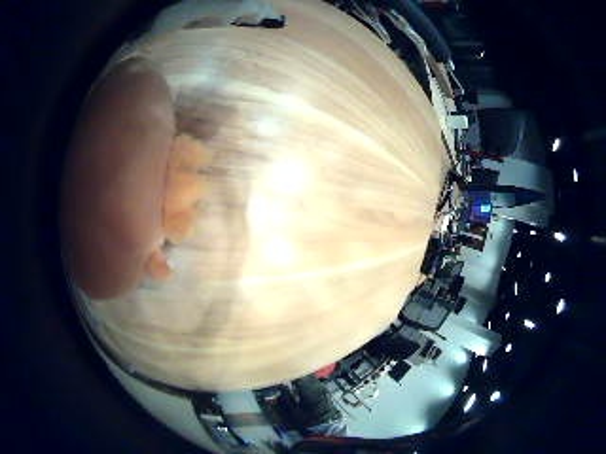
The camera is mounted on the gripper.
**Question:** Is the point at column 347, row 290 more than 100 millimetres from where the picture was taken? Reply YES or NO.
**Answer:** YES

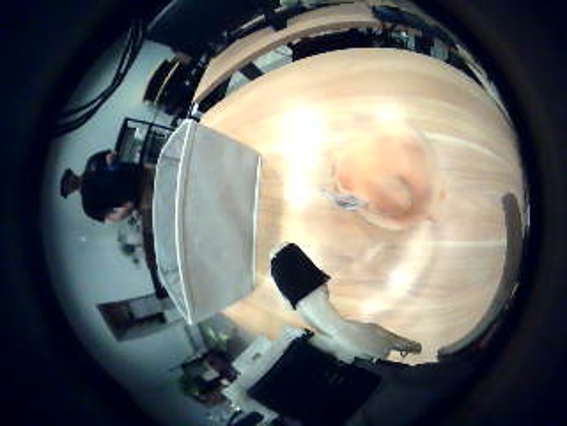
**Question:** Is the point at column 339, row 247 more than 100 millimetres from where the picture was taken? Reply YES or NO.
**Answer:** YES

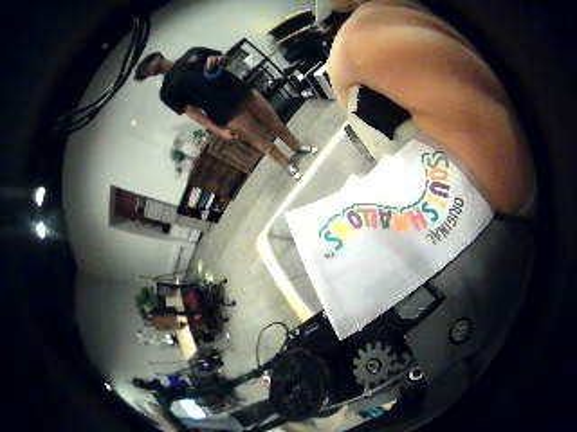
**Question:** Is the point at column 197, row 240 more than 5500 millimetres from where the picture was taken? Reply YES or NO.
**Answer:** NO

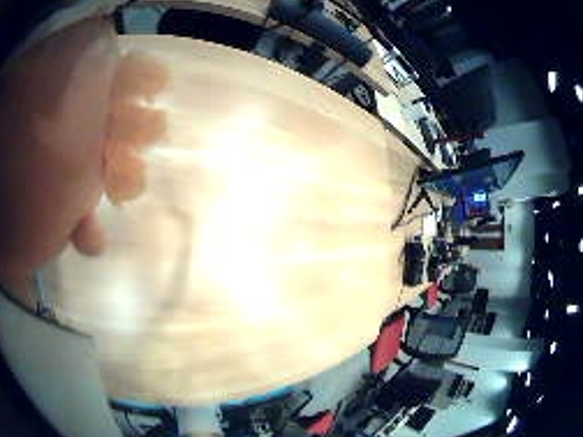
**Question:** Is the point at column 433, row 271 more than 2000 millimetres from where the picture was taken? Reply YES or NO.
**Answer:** NO

